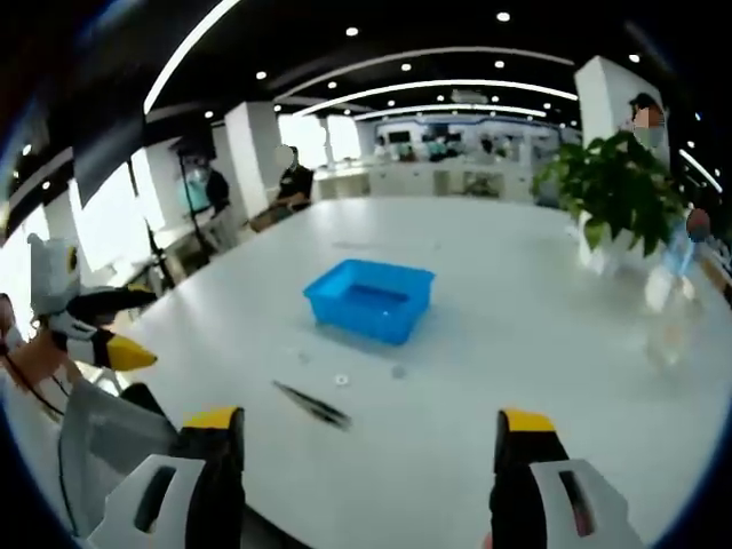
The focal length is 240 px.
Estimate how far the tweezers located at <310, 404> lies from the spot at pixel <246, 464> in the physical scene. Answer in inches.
About 4 inches.
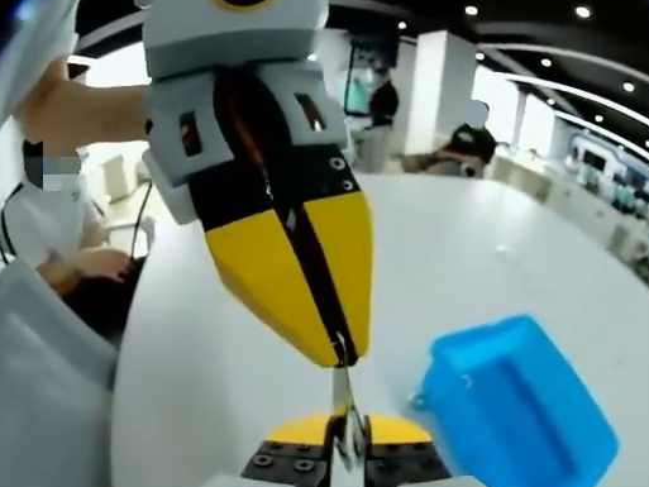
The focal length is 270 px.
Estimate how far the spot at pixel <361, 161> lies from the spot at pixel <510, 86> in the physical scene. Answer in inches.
About 150 inches.
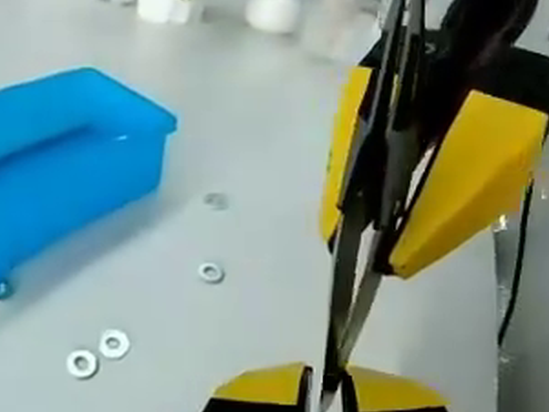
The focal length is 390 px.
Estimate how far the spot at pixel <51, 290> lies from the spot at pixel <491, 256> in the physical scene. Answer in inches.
About 13 inches.
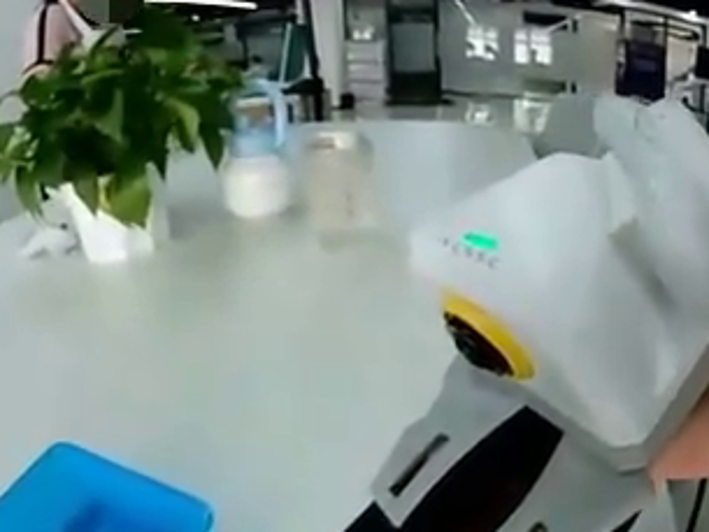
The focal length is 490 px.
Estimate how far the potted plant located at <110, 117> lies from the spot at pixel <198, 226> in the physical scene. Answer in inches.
About 11 inches.
